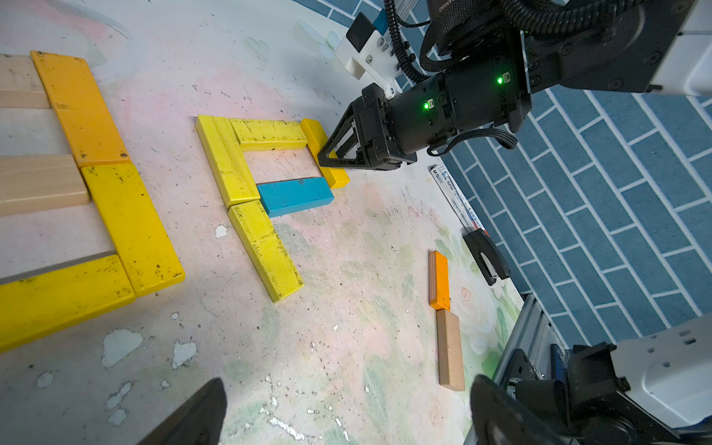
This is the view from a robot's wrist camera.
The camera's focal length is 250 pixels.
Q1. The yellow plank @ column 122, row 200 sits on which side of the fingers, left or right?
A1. left

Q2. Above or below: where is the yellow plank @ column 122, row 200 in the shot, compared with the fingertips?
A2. above

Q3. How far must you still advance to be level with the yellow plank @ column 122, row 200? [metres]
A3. 0.105

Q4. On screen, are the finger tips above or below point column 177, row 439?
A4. above

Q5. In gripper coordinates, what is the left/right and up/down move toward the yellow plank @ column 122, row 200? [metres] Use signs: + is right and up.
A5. [-0.157, 0.032]

